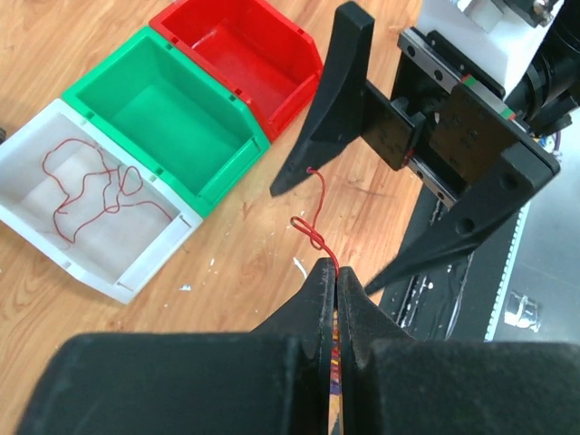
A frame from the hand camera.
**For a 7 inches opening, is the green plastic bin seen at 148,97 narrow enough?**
yes

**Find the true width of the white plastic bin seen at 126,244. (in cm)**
around 12.0 centimeters

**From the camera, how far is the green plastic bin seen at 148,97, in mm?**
around 485 millimeters

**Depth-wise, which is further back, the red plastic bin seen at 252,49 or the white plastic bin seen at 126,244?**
the red plastic bin

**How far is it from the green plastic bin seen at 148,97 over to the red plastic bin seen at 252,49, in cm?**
around 15.1 centimeters

